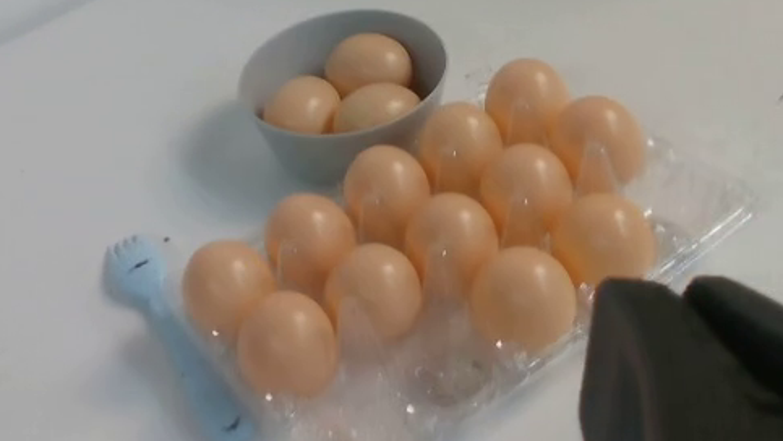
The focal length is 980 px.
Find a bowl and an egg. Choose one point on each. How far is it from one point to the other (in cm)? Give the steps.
Bowl: at (320, 159), depth ≈ 54.0 cm
Egg: at (367, 59), depth ≈ 57.0 cm
Difference across the image ≈ 6.4 cm
Depth difference = 57.0 - 54.0 = 3.0 cm
Straight-line distance = sqrt(difference across the image^2 + depth difference^2) = sqrt(6.4^2 + 3.0^2) = 7.1 cm
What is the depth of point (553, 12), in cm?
64.8
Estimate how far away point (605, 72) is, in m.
0.590
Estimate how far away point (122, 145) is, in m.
0.640
